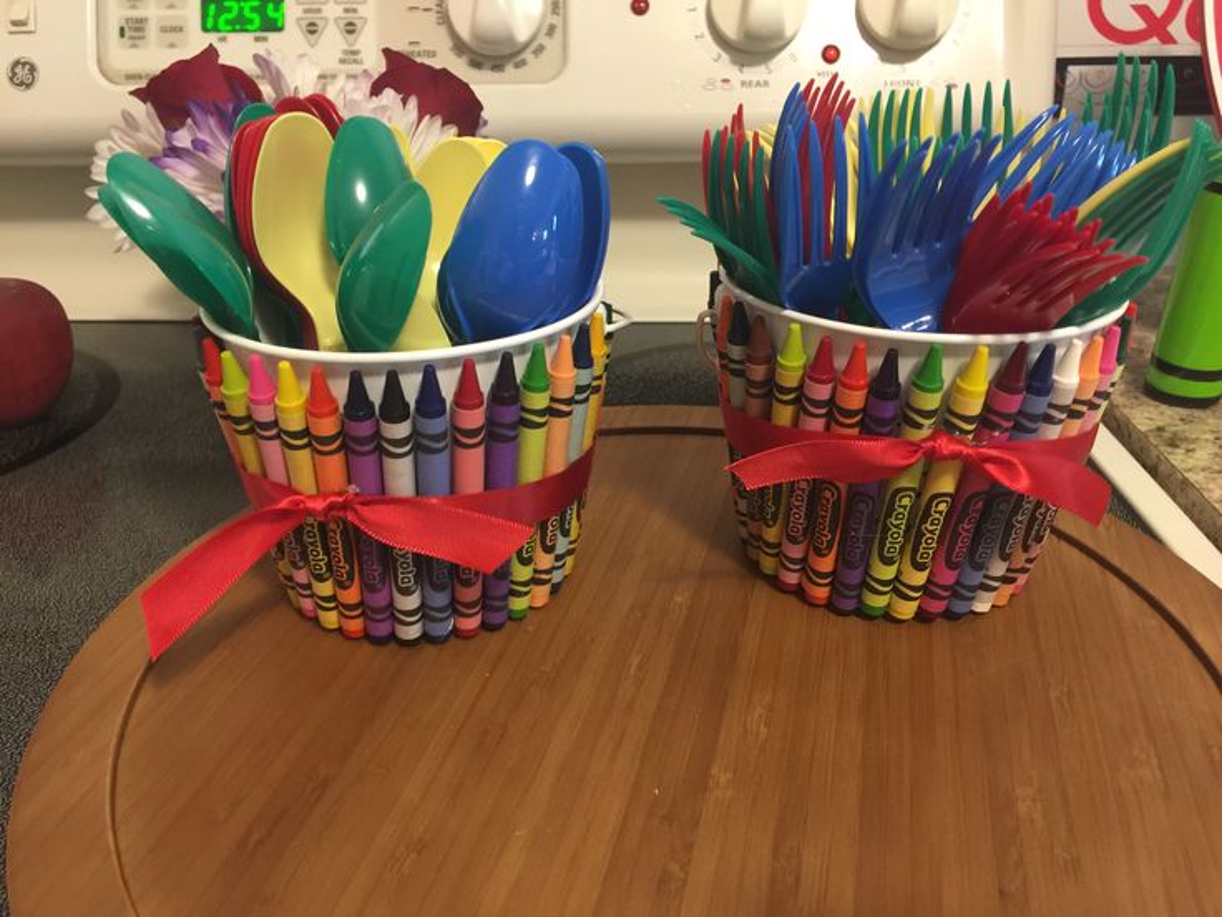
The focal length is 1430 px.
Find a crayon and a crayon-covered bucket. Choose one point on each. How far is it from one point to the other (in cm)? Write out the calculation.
Crayon: pixel (502, 477), depth ≈ 47.4 cm
Crayon-covered bucket: pixel (415, 457), depth ≈ 46.0 cm
Difference in the image plane ≈ 2.8 cm
Depth difference = 47.4 − 46.0 = 1.4 cm
Total distance = √(difference in the image plane² + depth difference²) = √(2.8² + 1.4²) = 3.1 cm
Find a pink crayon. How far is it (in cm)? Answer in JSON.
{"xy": [467, 484], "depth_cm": 46.9}
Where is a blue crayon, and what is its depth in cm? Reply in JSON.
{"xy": [434, 487], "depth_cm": 46.7}
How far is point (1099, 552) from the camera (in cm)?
55.4
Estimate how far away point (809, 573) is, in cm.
52.4
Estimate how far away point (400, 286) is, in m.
0.439
